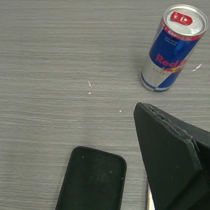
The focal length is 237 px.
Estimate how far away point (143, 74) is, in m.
0.37
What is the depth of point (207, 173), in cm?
7.4
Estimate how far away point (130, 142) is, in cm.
33.6
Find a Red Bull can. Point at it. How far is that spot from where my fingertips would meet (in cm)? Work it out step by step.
Where the fingertips would meet: at (68, 108), depth ≈ 14.9 cm
Red Bull can: at (173, 48), depth ≈ 28.7 cm
Ahead = object depth - fingertip depth = 28.7 - 14.9 = 13.8 cm
Right of the fingertips ≈ 12.5 cm
Down from the fingertips ≈ -5.6 cm
Distance = sqrt(ahead^2 + right^2 + down^2) = sqrt(13.8^2 + 12.5^2 + (-5.6)^2) = 19.4 cm
